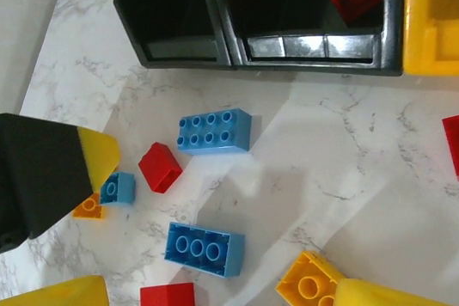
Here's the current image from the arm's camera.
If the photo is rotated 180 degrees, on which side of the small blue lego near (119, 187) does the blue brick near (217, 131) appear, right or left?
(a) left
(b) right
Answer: a
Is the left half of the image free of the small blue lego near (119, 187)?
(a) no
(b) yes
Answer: a
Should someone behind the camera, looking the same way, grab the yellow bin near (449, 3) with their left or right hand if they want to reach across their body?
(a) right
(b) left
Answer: b
